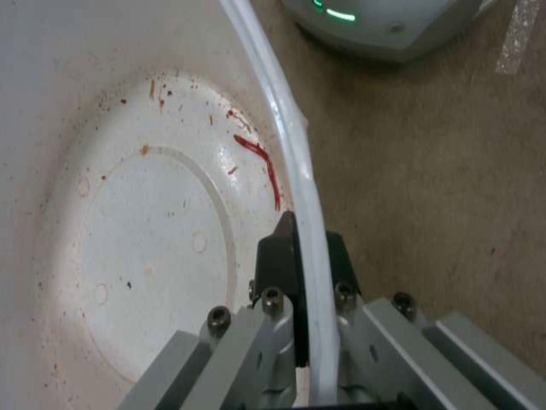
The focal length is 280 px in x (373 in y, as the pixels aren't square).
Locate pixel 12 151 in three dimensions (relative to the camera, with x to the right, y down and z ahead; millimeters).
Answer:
(-180, -29, 190)

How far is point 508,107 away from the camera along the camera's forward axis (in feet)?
2.026

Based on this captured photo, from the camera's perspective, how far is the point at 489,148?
24.79 inches

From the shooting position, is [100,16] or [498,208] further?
[498,208]

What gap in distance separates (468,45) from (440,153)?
19.4cm

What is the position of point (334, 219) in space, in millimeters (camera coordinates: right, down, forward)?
(163, 27, 740)

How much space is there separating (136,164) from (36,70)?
0.246 ft

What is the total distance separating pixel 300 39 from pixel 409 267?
52.6 centimetres

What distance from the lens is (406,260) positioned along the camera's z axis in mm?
690

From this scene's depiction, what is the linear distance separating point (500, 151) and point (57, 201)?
0.801 metres

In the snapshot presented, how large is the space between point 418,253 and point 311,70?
44.3cm

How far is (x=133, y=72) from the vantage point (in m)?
0.199

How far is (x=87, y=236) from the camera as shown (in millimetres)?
215

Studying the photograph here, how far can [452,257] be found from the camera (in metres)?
0.659

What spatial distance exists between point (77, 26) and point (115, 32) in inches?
0.91

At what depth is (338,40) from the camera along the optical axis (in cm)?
63.7

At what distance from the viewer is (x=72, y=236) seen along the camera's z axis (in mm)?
216

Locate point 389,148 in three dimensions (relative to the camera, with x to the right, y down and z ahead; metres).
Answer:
(0.292, -0.108, 0.694)

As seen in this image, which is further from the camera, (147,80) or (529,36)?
(529,36)

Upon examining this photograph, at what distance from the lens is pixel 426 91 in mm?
665

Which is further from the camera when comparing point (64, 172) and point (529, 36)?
point (529, 36)
